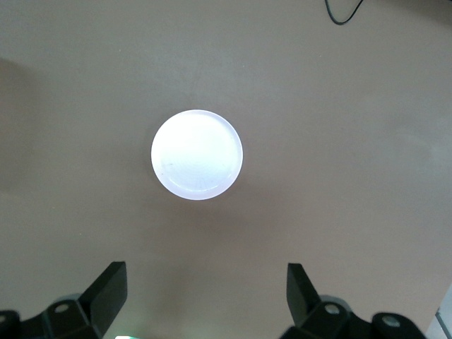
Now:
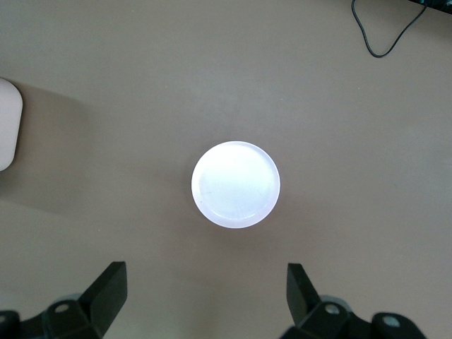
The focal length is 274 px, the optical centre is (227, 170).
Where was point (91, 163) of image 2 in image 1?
[39, 135]
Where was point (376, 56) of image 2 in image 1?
[338, 23]
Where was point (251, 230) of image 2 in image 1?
[214, 202]
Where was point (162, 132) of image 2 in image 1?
[117, 100]
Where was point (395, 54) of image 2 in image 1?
[356, 21]
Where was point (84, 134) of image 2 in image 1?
[29, 103]
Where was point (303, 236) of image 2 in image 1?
[266, 206]
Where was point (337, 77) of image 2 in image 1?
[299, 44]
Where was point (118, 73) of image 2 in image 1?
[64, 34]
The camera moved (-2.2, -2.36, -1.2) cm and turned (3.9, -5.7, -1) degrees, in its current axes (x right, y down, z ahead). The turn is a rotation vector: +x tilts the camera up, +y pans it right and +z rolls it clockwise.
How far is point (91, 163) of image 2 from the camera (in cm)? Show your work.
Same point in image 1: (39, 135)
Lens distortion: small
Corrected for the turn = (39, 135) rotated by (-3.9, 5.7, 1) degrees = (78, 153)
Parallax in x = 78 − 91 = -13 px
Pixels from centre = 78 − 227 = -149 px
Depth = (focal length × move right − pixels from centre × move ahead) / parallax = (274 × (-2.2) − (-149) × (-1.2)) / (-13) = (-602.8 − 178.8) / (-13) = -781.6 / (-13) = 60.1 cm
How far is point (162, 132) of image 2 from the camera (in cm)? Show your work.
Same point in image 1: (117, 100)
Lens distortion: small
Corrected for the turn = (117, 100) rotated by (-3.9, 5.7, 1) degrees = (150, 120)
Parallax in x = 150 − 162 = -12 px
Pixels from centre = 150 − 227 = -77 px
Depth = (focal length × move right − pixels from centre × move ahead) / parallax = (274 × (-2.2) − (-77) × (-1.2)) / (-12) = (-602.8 − 92.4) / (-12) = -695.2 / (-12) = 57.9 cm
